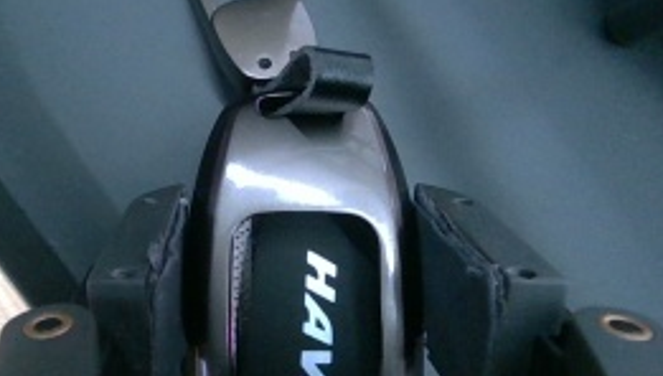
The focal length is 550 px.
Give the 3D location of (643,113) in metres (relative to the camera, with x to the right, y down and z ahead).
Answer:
(0.074, -0.018, 0.145)

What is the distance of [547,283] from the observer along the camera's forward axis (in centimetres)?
7.1

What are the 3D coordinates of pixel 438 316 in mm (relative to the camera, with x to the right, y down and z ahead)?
(16, 20, 87)

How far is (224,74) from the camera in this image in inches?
4.95

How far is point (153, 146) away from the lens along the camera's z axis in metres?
0.122

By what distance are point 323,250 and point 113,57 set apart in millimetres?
73

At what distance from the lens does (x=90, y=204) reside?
11.9 centimetres

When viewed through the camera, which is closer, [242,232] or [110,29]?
[242,232]

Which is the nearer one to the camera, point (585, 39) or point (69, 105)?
point (69, 105)

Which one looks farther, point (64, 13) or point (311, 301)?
point (64, 13)

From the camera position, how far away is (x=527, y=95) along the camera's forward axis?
14.0 cm

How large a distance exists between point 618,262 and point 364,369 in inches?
3.42

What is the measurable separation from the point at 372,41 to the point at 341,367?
0.262 feet

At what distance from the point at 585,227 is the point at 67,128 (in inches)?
4.86

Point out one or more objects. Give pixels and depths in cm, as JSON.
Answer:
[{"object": "glossy black car key fob", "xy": [308, 311], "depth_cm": 8.2}, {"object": "dark oval tray", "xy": [501, 47], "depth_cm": 13.9}]

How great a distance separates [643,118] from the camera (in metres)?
0.145

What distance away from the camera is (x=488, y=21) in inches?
5.47

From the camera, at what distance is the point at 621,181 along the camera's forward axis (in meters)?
0.143
